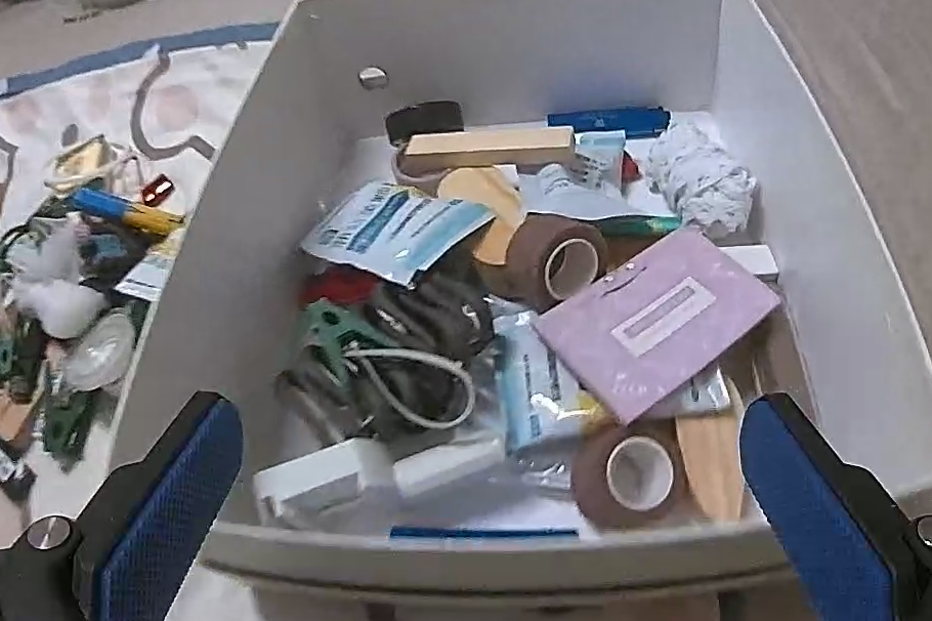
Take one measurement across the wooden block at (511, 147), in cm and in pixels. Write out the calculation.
Actual size ≈ 9.8 cm
Edges: (404, 153), (574, 144)
Size in pixels = sqrt((574 - 404)^2 + (153 - 144)^2) = 170 px
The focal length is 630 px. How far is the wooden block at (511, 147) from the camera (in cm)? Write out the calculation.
Depth = focal length * actual size / size in pixels = 630 * 9.8 / 170 = 36.3 cm
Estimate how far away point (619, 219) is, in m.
0.308
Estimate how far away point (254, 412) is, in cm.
26.4
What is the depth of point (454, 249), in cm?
29.7
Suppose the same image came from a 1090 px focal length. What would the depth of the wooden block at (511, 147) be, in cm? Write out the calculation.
Depth = focal length * actual size / size in pixels = 1090 * 9.8 / 170 = 62.8 cm
